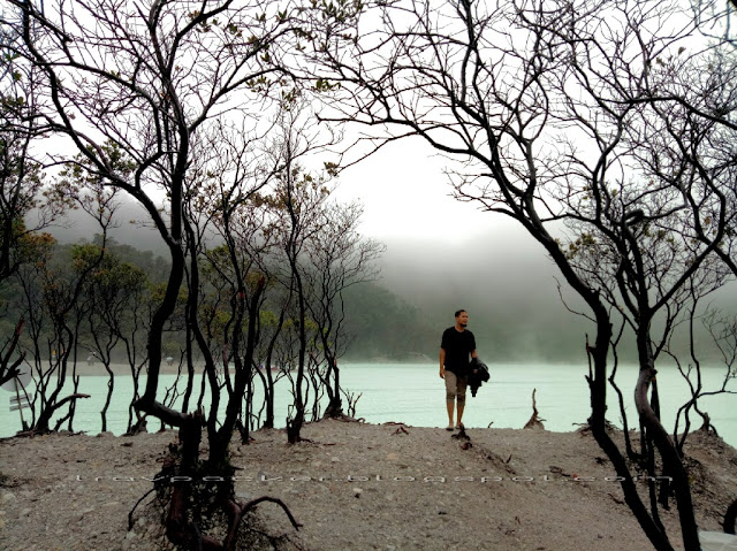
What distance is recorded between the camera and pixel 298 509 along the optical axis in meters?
4.49

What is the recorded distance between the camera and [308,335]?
616 inches

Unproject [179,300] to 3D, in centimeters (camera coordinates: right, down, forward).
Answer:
(-481, 64, 1337)

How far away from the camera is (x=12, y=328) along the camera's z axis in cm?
2273

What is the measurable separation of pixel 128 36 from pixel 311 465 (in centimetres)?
440

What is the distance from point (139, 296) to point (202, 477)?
10.1 meters

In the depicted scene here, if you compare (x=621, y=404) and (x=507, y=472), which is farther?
(x=507, y=472)

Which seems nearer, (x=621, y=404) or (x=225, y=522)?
(x=225, y=522)

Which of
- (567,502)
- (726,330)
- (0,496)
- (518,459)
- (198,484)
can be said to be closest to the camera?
(198,484)

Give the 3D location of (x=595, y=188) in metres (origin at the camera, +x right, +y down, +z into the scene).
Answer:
(1.70, -0.65, 3.94)

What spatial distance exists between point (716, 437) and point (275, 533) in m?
8.54

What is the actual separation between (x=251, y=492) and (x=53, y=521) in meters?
1.52

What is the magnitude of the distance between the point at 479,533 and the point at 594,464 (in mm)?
3726

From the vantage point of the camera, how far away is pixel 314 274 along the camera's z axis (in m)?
11.6

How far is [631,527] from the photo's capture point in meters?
5.62

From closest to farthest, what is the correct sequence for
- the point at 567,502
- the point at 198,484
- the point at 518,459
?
the point at 198,484 → the point at 567,502 → the point at 518,459

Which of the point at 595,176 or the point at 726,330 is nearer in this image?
the point at 595,176

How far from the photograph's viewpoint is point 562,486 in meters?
6.55

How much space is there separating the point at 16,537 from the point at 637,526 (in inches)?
229

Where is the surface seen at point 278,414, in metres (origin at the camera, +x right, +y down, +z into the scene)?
(-3.69, 5.68, 21.47)

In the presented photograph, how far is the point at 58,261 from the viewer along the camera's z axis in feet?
43.5

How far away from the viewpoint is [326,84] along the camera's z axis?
3879 mm

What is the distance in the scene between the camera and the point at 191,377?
7473 mm
